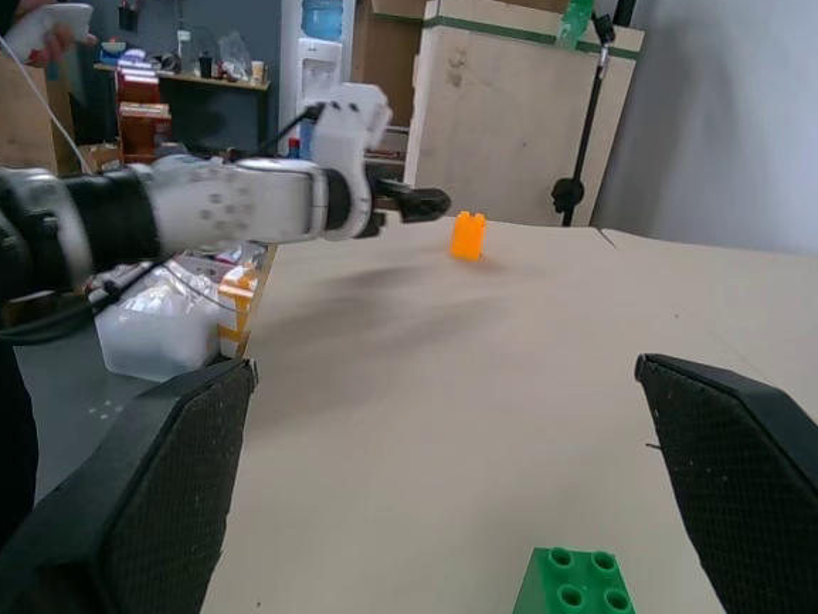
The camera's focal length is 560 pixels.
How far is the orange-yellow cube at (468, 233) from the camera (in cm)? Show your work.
Physical size ≈ 4.3 cm
Edge pixels: (464, 259), (471, 217)
Size in pixels = √((471 - 464)² + (259 - 217)²) = 43 px
Distance from the camera = focal length · physical size / size in pixels = 560 · 4.3 / 43 = 56.0 cm
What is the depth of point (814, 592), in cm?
6.1
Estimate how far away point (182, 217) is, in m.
0.346
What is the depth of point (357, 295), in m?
0.455
